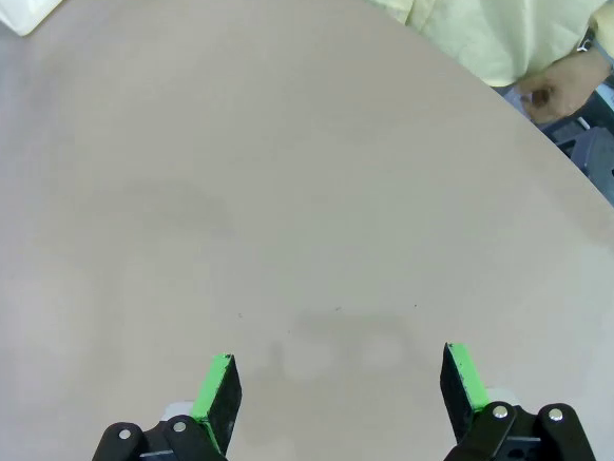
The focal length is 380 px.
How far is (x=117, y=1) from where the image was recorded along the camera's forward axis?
0.327 metres

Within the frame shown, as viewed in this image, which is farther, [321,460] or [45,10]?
[45,10]

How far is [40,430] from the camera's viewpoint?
239 millimetres

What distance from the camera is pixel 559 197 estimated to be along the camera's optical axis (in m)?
0.328

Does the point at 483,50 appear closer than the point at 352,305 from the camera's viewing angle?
No

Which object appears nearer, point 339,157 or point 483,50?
point 339,157

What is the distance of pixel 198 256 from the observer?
0.930 ft

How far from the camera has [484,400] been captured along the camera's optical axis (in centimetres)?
9.4

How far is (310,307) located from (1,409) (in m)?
0.304

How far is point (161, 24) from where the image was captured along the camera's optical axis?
1.061 feet

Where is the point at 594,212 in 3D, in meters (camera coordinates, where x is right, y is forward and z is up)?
(0.313, 0.330, 0.021)

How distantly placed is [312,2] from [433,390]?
38.2cm

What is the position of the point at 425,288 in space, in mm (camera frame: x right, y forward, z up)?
(96, 295, -47)

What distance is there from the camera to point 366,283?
0.956 feet

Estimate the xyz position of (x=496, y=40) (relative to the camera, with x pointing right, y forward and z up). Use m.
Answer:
(0.220, 0.366, 0.222)

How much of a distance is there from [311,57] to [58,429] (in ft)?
1.321

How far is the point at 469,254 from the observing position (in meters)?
0.304

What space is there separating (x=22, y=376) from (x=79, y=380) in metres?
0.063

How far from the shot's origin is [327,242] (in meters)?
0.295

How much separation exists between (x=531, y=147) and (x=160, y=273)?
36.6 centimetres

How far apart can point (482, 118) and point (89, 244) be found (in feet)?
1.230
